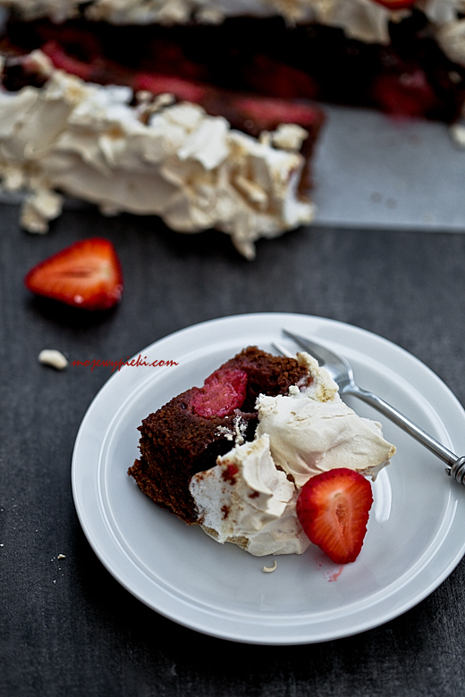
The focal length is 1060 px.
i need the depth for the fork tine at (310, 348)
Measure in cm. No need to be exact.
It's about 46 cm away.

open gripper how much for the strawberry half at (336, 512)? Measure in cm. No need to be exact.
I'd put it at 3 cm.

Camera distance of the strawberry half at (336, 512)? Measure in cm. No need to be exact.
About 39 cm from the camera.

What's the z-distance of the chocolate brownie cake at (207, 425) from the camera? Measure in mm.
407 mm or so.

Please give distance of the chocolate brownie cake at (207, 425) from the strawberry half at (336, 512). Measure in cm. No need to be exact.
Around 6 cm, point to point.

